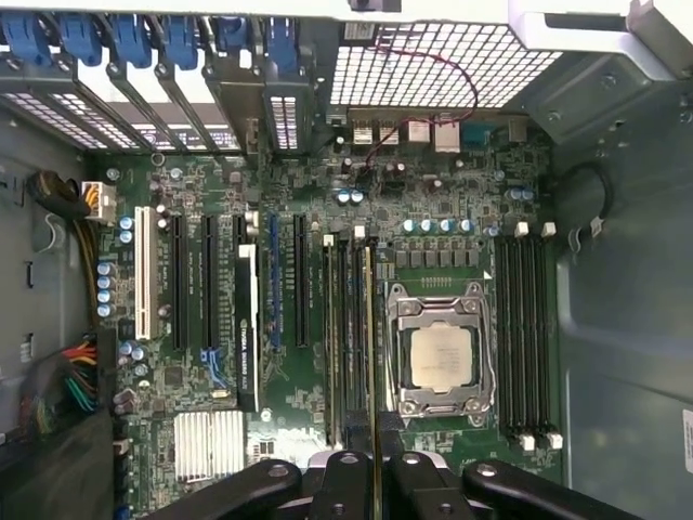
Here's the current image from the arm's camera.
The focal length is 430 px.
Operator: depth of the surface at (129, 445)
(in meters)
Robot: ~0.282 metres
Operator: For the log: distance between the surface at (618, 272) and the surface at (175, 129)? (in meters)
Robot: ~0.277 metres
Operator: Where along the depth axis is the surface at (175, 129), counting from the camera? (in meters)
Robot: ~0.248 metres
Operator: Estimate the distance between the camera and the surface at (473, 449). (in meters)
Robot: ~0.303 metres
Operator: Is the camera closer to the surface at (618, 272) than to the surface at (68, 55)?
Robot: nope
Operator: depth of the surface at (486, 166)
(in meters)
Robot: ~0.312 metres
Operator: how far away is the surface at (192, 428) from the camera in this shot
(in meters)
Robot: ~0.277 metres
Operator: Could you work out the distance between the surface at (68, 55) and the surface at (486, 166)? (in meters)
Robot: ~0.258 metres
